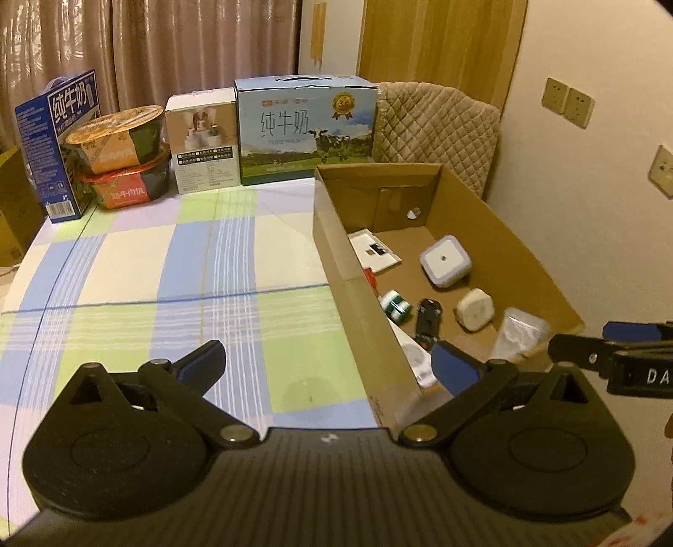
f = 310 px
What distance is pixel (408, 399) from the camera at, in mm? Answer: 214 mm
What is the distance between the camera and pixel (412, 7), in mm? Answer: 535 mm
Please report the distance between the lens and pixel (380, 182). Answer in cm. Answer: 46 cm
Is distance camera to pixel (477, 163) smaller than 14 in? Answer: nope
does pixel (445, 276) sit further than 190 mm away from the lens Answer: yep
